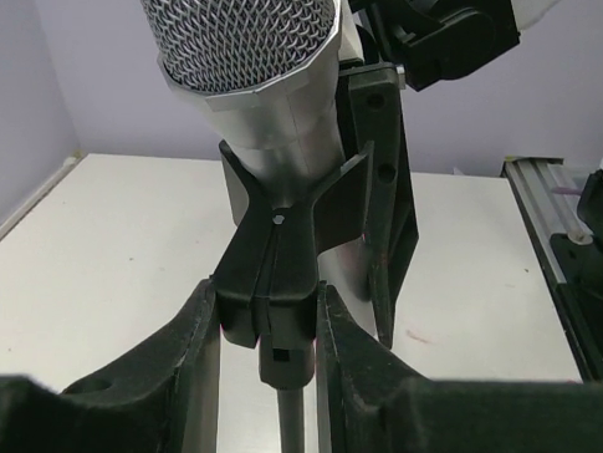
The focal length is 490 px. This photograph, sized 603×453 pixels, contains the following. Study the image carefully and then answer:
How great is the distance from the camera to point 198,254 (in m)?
0.624

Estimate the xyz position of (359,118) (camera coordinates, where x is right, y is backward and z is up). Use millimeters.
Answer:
(26, -218, 48)

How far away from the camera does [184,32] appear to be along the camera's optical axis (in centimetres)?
12.0

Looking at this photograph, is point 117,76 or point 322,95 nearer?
point 322,95

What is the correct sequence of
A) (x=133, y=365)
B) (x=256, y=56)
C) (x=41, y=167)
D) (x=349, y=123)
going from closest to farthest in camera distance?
(x=133, y=365) → (x=256, y=56) → (x=349, y=123) → (x=41, y=167)

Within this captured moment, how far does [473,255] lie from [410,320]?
5.82 inches

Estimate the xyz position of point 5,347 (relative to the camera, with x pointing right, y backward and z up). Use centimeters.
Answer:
(-31.1, -50.0, -12.7)

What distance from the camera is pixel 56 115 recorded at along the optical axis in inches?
31.91

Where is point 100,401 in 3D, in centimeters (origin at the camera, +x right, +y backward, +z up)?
(-2.7, -6.4, -2.3)

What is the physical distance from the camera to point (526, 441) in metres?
0.032

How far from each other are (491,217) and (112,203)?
55.1 cm

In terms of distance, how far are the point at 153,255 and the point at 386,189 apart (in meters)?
0.461

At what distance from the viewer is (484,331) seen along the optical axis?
1.695ft

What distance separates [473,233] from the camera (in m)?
0.659

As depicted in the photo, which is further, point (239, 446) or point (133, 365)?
point (239, 446)

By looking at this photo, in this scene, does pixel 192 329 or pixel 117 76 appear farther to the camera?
pixel 117 76

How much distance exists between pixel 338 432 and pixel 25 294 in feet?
1.984

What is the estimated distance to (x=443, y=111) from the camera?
0.776 meters

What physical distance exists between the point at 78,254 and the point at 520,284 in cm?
55.1

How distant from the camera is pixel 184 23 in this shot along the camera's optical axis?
119mm

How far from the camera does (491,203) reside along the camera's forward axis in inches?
28.16

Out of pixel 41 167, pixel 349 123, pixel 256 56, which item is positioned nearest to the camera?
pixel 256 56

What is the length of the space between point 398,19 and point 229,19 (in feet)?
0.661
